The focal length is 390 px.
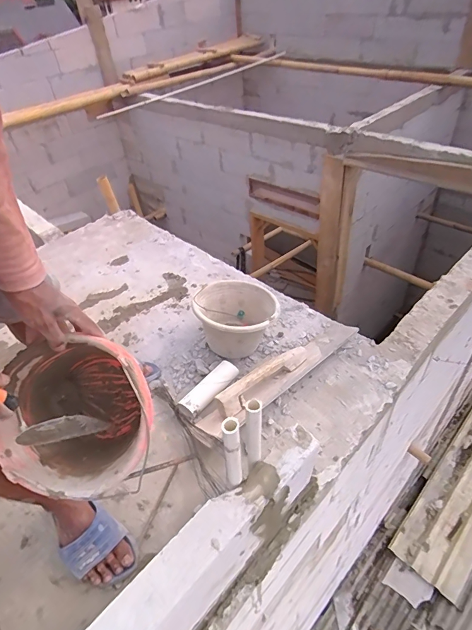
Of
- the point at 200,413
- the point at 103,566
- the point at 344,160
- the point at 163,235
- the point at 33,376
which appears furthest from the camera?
the point at 344,160

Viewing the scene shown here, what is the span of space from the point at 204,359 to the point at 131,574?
0.565m

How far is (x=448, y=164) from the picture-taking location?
2335 mm

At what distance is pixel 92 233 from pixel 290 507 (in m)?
1.451

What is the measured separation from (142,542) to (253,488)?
1.018 feet

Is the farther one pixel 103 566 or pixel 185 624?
pixel 103 566

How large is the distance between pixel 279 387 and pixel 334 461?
0.733 feet

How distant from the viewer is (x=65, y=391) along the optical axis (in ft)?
2.357

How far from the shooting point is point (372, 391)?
107.1cm

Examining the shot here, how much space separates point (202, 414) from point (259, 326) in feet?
0.913

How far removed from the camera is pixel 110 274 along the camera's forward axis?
1537 mm

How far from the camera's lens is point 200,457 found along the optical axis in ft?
2.874

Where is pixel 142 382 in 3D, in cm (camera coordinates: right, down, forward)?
(-14.1, 10.2, 58.1)

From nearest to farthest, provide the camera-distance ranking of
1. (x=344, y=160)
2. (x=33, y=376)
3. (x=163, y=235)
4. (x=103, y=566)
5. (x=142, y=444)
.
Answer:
(x=142, y=444) → (x=33, y=376) → (x=103, y=566) → (x=163, y=235) → (x=344, y=160)

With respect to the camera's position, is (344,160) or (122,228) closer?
(122,228)

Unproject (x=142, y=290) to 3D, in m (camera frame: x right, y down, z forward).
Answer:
(-0.356, -0.092, 1.462)

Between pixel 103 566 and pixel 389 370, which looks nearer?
pixel 103 566

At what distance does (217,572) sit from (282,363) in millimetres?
528

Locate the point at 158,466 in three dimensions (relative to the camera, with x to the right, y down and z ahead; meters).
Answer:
(-0.191, 0.373, 0.950)

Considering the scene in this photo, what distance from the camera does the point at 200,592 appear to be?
627mm

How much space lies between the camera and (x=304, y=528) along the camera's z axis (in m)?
1.047

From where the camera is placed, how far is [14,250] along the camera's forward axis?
485mm

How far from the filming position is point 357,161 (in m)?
2.543
